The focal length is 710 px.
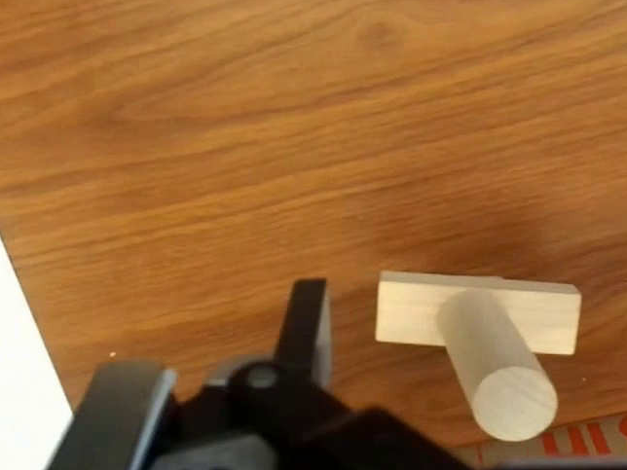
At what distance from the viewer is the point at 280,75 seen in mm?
338

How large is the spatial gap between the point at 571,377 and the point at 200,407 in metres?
0.292

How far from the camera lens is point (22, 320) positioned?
1230 millimetres

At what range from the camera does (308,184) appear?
352 millimetres

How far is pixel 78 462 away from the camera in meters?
0.098

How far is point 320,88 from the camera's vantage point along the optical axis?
337 millimetres

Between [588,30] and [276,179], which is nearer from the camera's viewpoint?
[588,30]

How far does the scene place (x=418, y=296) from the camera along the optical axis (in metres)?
0.313

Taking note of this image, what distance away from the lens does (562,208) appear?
13.28 inches

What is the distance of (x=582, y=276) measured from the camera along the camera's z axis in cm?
34.6

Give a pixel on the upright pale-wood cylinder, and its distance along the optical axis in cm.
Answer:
(495, 367), 25.7 cm

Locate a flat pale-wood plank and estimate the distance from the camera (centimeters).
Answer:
[410,310], 31.6 centimeters

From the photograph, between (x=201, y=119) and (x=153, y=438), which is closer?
(x=153, y=438)

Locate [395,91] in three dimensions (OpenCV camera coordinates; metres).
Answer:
(0.039, -0.067, 0.333)

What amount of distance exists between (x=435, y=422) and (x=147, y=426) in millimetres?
300

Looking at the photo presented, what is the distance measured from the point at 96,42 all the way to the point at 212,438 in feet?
0.899

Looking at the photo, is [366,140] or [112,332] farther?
[112,332]

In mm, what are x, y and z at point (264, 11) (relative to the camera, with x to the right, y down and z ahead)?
(-22, -103, 330)

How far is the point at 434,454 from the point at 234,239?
0.928 ft
